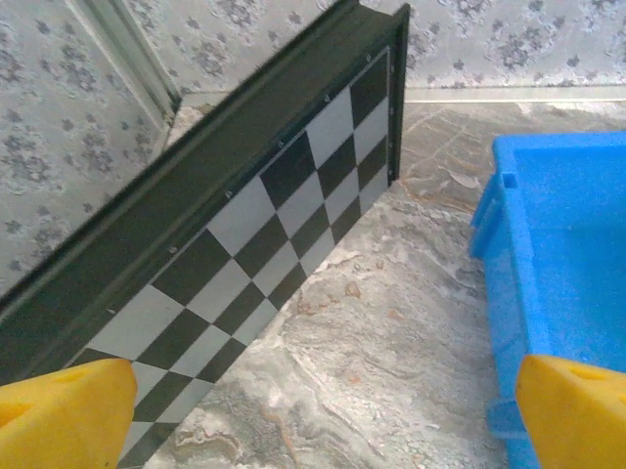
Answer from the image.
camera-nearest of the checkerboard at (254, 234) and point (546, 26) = checkerboard at (254, 234)
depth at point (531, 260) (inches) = 8.5
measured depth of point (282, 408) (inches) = 12.0
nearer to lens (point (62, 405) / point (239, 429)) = point (62, 405)
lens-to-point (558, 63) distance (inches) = 15.9
